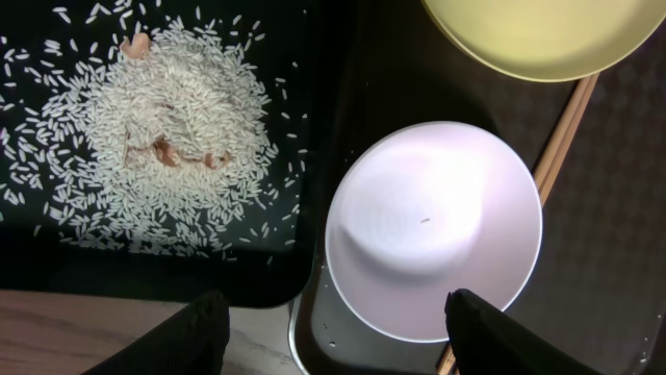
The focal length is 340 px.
Q1. Estimate the true distance between point [459, 325] and point [450, 327]. (in cm)
A1. 0.8 centimeters.

Q2. I need to know: is point [459, 325] nearer the camera than point [406, 245] is?
A. Yes
B. No
A2. A

Q3. How far away from the viewer does point [565, 78] sit?
A. 20.7 centimeters
B. 10.7 centimeters
A3. A

Q4. Of the two, point [200, 193] and point [562, 208], which one is farther back?
A. point [562, 208]
B. point [200, 193]
A4. A

